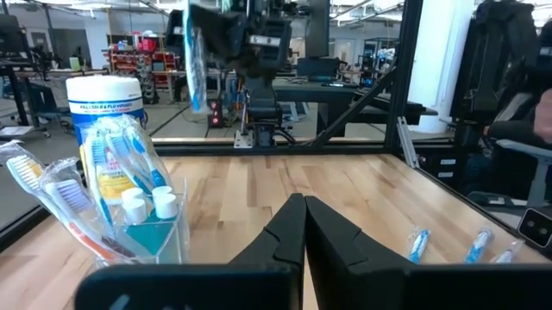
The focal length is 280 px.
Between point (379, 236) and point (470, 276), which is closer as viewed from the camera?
point (470, 276)

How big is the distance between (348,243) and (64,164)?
0.131m

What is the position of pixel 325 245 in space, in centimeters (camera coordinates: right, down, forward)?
(1.2, 2.3, 7.3)

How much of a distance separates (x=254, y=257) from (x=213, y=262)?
0.228 meters

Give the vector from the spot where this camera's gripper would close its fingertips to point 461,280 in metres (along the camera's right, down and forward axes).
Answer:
(0.013, -0.003, -0.074)

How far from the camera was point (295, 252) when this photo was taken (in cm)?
6.3

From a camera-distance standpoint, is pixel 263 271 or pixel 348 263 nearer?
pixel 263 271

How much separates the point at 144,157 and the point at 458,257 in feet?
1.025

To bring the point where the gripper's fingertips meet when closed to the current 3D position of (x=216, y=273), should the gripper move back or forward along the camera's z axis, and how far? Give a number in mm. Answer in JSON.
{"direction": "back", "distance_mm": 75}

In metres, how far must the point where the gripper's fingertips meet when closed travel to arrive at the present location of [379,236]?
0.235

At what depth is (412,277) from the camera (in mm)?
36

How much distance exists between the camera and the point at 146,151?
0.217m

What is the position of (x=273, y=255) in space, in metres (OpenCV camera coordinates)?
(-0.001, 0.022, 0.062)

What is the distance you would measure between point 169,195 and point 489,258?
1.024ft

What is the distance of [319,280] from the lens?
79 mm

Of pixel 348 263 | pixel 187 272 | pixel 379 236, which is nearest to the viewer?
pixel 187 272

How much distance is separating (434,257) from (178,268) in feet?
1.020

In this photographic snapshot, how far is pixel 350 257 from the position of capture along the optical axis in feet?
0.200

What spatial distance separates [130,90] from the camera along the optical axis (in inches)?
11.49

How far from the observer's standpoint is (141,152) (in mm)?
216

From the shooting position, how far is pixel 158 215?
21.7cm

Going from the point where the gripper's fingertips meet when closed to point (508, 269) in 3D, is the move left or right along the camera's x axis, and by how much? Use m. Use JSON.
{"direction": "right", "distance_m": 0.019}

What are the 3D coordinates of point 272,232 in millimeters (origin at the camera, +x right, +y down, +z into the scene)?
(-1, 20, 74)

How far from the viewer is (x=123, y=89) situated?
0.936 ft

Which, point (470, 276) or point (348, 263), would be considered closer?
point (470, 276)

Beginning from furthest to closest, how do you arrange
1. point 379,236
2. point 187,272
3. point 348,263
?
point 379,236
point 348,263
point 187,272

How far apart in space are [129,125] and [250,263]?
184 mm
